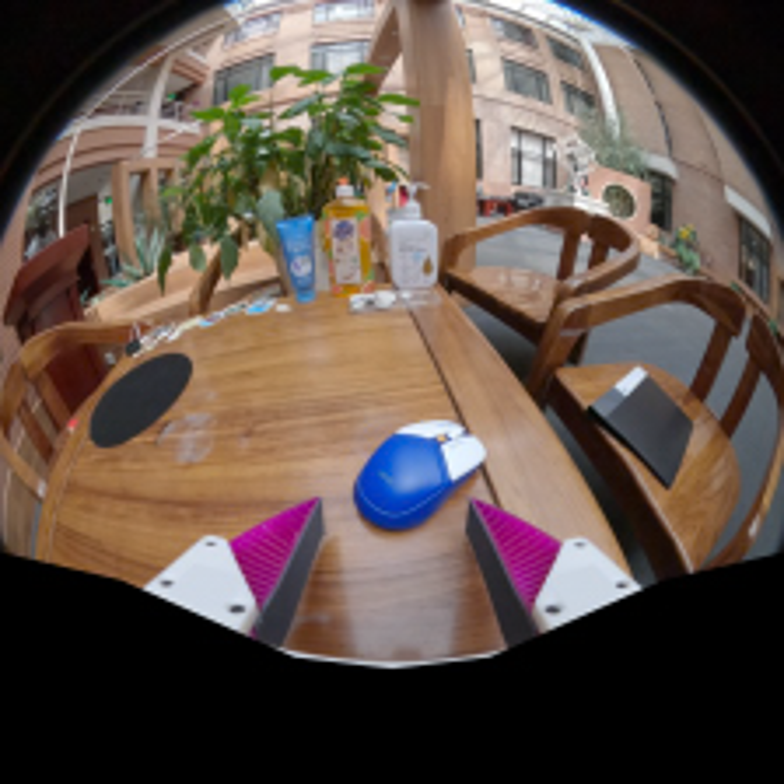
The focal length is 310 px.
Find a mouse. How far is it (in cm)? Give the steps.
Location: (421, 463)
Endpoints: (385, 441), (444, 500)
Size in pixels = √((444 − 385)² + (500 − 441)²) = 83 px
Actual size ≈ 5.8 cm
Distance = focal length × actual size / size in pixels = 310 × 5.8 / 83 = 21.7 cm
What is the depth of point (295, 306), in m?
0.52
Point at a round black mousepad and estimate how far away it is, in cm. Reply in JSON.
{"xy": [141, 397], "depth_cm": 32.8}
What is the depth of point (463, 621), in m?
0.14
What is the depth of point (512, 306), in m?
0.88
